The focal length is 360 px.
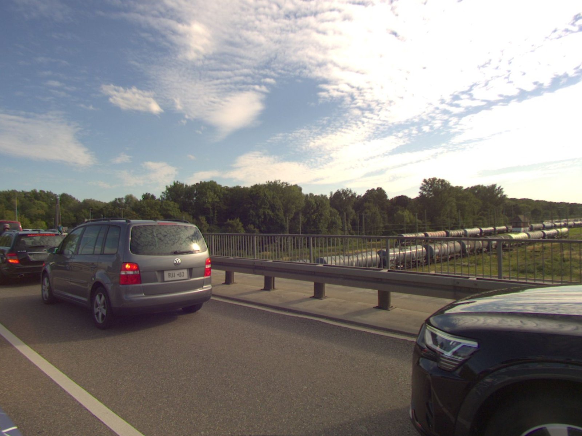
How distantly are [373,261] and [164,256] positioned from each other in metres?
5.64

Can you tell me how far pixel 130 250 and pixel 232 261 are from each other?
10.7ft

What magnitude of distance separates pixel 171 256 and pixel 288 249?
6.05 meters

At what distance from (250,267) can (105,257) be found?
3.28 metres

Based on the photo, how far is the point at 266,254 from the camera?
11499mm

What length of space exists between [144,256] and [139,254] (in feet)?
0.21

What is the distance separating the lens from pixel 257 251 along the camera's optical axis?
11841 millimetres

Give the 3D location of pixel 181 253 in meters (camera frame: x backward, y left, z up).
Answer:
(-5.35, 1.65, -0.51)

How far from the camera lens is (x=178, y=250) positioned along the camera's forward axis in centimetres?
546

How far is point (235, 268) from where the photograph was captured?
807cm

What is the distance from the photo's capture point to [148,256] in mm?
5067

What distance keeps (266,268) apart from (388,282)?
171 ft

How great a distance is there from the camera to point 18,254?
29.0 ft

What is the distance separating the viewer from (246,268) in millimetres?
7796

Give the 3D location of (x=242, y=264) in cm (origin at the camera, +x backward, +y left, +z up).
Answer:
(-798, 109, -100)

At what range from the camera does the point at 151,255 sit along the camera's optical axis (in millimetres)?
5144

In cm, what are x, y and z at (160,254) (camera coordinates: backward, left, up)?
(-521, 192, -52)

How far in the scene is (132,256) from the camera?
495cm
